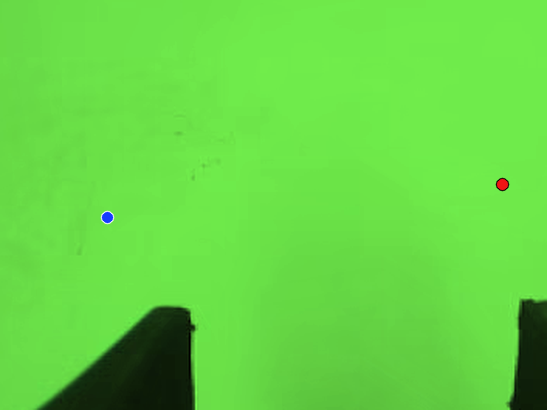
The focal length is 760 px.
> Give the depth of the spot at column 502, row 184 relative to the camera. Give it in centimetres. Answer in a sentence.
The spot at column 502, row 184 sits 43.1 cm from the camera.
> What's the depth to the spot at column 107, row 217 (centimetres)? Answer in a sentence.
The distance between the lens and the spot at column 107, row 217 is 45.0 cm.
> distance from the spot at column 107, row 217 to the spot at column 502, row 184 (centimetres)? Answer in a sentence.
A straight line from the spot at column 107, row 217 to the spot at column 502, row 184 would be 22.9 cm long.
